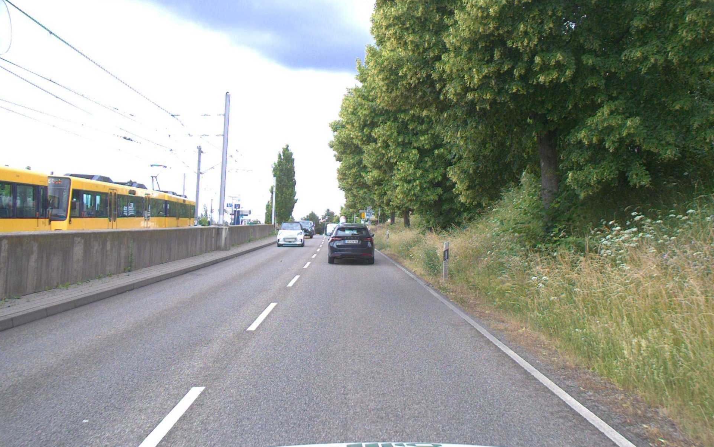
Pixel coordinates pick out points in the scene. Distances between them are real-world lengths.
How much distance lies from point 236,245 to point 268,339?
2527cm

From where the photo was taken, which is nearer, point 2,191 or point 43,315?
point 43,315

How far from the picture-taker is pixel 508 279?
1091cm

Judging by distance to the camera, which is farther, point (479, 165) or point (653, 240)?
point (479, 165)

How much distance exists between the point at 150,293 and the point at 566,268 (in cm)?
871

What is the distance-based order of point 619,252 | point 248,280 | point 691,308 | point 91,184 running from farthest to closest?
point 91,184 → point 248,280 → point 619,252 → point 691,308

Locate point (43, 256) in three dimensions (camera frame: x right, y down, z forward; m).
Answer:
(-5.87, 0.60, 11.32)

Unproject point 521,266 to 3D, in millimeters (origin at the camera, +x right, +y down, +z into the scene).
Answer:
(3238, 804, 11845)

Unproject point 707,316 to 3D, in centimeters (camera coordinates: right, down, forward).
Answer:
(339, 86, 580)

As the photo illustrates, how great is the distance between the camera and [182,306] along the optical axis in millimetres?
11247

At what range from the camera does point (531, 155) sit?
16129mm

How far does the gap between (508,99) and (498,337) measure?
15.3ft

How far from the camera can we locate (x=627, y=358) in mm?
6224

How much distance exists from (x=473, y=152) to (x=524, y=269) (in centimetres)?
404

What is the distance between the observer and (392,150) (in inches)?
995

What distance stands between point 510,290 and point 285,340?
499cm

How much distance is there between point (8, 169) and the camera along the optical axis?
20.6 meters

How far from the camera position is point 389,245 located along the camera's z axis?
34431 mm

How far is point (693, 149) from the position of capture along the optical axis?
451 inches

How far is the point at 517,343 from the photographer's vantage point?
790 centimetres

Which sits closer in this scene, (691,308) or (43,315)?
(691,308)

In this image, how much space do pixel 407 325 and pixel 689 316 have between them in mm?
4051

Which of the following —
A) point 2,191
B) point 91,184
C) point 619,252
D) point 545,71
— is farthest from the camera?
point 91,184
